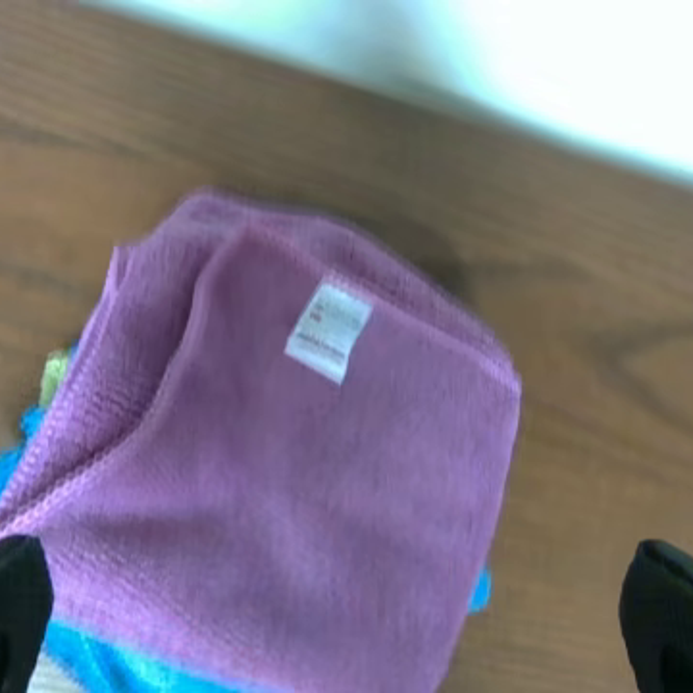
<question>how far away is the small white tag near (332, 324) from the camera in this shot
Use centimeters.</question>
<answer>20.2 centimeters</answer>
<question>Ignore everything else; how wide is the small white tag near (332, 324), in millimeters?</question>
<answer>19 millimeters</answer>
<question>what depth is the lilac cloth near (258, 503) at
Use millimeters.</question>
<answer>189 millimeters</answer>
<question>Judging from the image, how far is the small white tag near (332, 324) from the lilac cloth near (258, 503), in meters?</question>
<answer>0.060 meters</answer>
